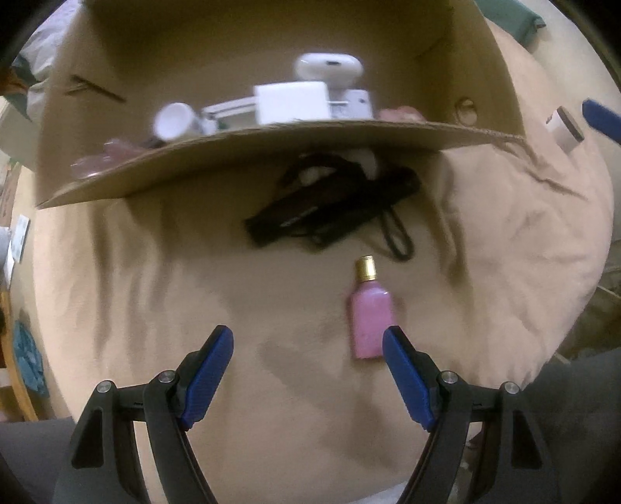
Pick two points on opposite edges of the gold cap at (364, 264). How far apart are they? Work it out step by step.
Physical size ≈ 1.5 cm
Edges: (363, 256), (367, 280)
Size in pixels = √((367 - 363)² + (280 - 256)²) = 24 px
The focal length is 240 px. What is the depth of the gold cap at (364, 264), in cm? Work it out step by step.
Distance from the camera = focal length · physical size / size in pixels = 240 · 1.5 / 24 = 15.0 cm
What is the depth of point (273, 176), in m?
0.150
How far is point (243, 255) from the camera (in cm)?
14.1
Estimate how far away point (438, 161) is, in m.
0.159
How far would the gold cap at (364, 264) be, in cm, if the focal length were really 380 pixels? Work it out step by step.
Distance from the camera = focal length · physical size / size in pixels = 380 · 1.5 / 24 = 23.8 cm
